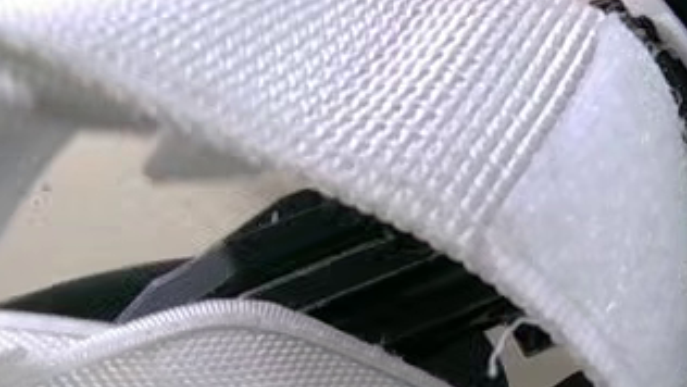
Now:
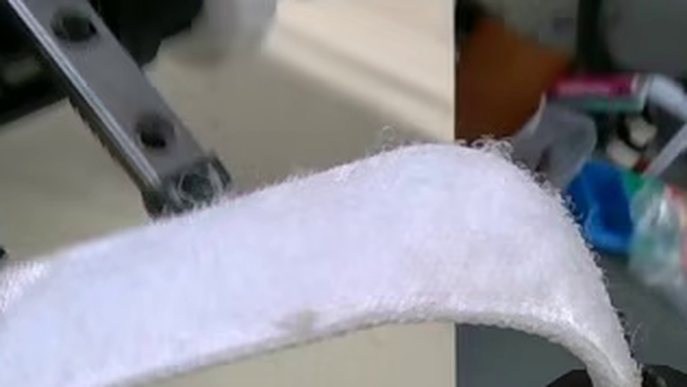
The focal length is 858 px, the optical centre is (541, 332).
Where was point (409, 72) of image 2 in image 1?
out of view
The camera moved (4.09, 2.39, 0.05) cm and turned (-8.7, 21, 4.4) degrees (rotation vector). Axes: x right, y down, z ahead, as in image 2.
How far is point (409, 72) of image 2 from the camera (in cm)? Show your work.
In image 1: out of view, so can't triangulate
Depth by eye ≈ 29.7 cm
